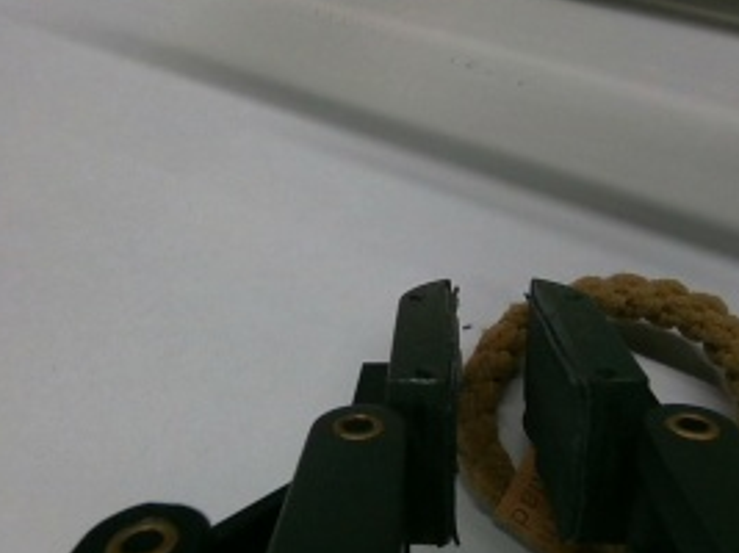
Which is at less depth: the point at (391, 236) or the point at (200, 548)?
The point at (200, 548).
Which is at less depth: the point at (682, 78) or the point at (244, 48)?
The point at (682, 78).
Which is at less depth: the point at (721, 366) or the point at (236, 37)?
The point at (721, 366).
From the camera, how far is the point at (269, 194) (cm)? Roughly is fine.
15 cm.
